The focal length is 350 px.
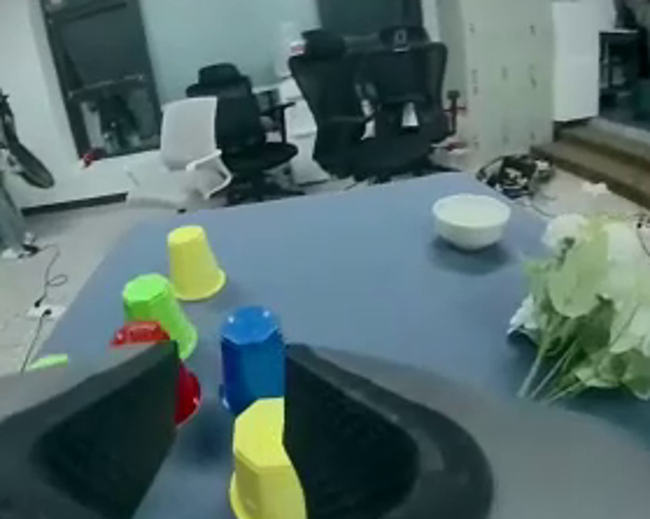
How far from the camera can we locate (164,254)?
1.737 ft

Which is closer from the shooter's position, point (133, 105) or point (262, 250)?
point (262, 250)

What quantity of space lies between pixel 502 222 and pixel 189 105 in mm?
1969

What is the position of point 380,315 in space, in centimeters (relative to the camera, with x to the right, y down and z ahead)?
(6.1, 6.1, 39.8)

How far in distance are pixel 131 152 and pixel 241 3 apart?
71.32 inches

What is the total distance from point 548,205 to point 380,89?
1.321 metres

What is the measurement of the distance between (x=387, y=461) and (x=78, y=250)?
8.882 feet

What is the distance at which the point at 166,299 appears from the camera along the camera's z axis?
0.327 metres

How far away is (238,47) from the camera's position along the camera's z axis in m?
2.710

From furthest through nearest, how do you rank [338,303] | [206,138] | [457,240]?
[206,138], [457,240], [338,303]

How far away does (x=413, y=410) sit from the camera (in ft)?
0.273

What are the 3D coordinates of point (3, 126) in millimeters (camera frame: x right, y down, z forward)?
(-2321, -882, 1742)

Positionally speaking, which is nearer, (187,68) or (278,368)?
(278,368)

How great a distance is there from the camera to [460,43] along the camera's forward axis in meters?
2.448

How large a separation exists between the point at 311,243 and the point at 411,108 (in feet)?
6.337

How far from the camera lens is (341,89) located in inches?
74.26

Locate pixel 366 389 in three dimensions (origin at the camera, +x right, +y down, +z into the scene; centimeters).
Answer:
(1.1, 3.3, 9.1)

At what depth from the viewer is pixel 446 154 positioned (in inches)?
107.45

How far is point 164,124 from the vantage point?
6.458ft

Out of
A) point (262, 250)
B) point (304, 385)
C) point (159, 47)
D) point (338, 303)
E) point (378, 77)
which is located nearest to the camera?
point (304, 385)

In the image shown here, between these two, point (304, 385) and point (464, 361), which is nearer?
point (304, 385)

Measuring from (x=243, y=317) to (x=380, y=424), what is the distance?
0.213 metres

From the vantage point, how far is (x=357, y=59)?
2064 millimetres
